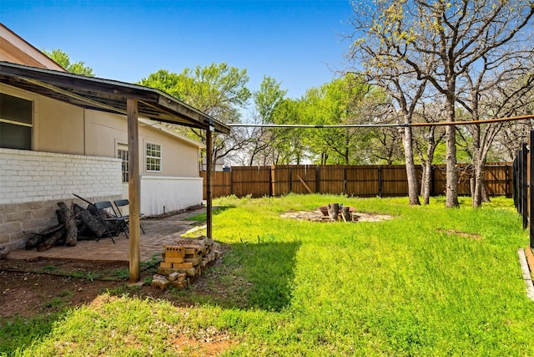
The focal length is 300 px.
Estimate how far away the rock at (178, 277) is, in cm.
359.2
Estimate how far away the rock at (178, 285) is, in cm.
355.3
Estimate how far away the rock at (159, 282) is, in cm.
350.7
